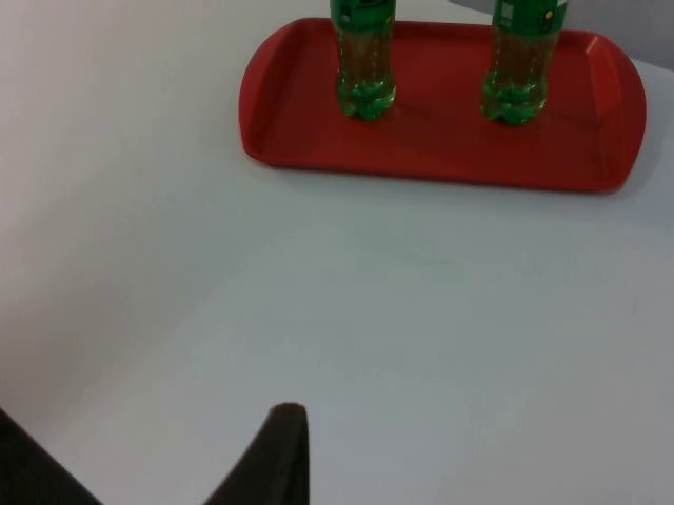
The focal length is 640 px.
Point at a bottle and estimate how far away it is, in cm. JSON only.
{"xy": [528, 25], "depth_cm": 55.3}
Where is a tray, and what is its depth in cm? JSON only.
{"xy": [581, 146], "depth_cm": 60.1}
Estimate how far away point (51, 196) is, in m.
0.591
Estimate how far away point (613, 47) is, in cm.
66.8
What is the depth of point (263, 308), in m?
0.496
